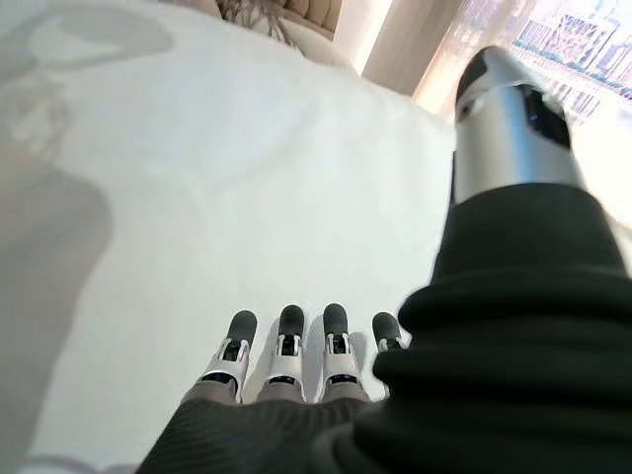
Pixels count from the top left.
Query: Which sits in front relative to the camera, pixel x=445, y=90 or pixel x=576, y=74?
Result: pixel x=576, y=74
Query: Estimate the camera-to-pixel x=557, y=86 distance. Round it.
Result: 2.1 metres
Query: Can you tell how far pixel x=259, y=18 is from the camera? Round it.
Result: 1.0 metres
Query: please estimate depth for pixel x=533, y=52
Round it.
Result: 2.1 metres
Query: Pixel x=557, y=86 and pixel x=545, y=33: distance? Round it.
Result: 0.3 metres
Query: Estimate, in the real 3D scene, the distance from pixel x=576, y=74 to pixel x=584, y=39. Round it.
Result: 0.2 metres
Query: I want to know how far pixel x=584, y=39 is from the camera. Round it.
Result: 1.9 metres
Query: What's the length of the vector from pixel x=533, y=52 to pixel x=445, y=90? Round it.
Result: 0.6 metres
